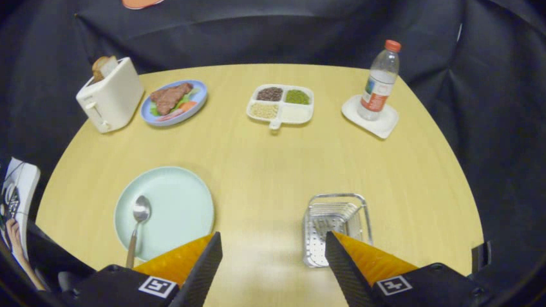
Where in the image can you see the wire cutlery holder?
(336,226)

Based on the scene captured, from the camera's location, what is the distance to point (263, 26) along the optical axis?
65.3cm

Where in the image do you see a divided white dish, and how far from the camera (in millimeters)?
(281,105), 498 millimeters

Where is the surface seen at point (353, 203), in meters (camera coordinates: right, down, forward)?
(0.140, 0.100, 0.334)

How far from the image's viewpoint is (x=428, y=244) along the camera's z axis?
253mm

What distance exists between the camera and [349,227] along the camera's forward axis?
0.949 ft

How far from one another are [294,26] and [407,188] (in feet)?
2.413

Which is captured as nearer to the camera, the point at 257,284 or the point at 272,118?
the point at 257,284

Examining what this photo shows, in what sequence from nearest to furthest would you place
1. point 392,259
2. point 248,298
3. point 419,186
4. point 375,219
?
point 392,259 < point 248,298 < point 375,219 < point 419,186

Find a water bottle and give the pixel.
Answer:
(380, 82)

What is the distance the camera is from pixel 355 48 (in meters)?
0.704

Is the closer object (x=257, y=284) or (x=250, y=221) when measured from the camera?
(x=257, y=284)

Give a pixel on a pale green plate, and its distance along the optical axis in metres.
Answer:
[176, 208], 0.328 metres

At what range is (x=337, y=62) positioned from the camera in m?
0.774

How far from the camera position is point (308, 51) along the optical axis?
741 mm

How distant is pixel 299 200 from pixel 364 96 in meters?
0.300

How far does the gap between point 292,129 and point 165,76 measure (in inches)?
24.20

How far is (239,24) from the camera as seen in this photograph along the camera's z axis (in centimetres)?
64.5

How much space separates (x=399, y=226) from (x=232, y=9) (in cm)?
90.8

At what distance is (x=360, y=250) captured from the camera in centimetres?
10.5

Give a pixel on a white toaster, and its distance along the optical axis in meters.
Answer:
[111,94], 0.388 meters

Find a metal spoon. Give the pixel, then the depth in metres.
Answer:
(139, 217), 0.303 metres

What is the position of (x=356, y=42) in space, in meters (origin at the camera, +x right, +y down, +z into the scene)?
(0.337, -0.518, 0.677)
